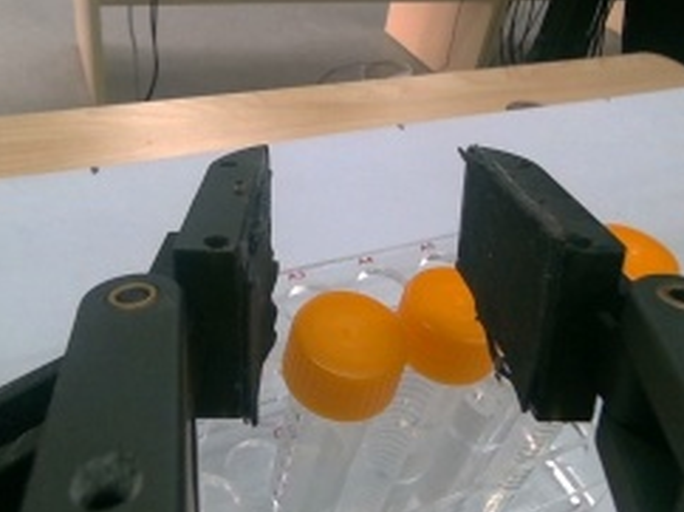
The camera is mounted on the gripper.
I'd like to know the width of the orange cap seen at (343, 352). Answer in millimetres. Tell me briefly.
The width across the orange cap seen at (343, 352) works out to 20 mm.
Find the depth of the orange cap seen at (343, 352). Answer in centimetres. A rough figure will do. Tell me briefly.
The z-distance from the camera to the orange cap seen at (343, 352) is 10 cm.
